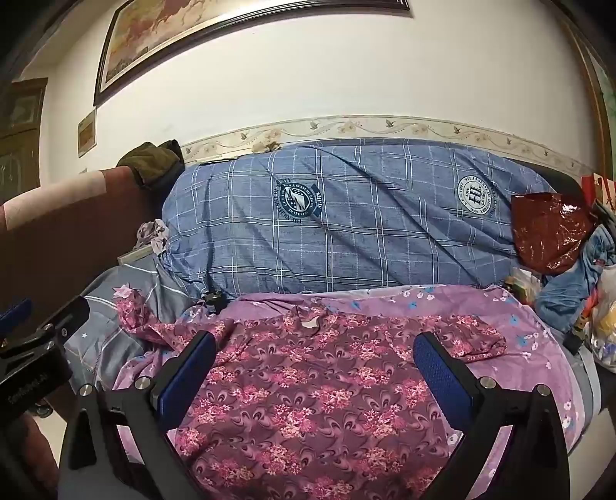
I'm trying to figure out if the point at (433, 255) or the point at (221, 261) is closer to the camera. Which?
the point at (433, 255)
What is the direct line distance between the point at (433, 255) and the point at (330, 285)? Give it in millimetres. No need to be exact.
305 millimeters
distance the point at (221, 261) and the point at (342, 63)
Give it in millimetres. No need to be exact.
910 millimeters
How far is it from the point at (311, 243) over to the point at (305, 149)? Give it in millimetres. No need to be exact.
313 millimeters
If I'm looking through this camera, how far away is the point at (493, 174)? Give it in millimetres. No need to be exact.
565 millimeters
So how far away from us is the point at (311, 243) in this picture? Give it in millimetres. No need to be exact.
670 millimeters
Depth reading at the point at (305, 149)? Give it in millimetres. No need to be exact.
701 millimeters
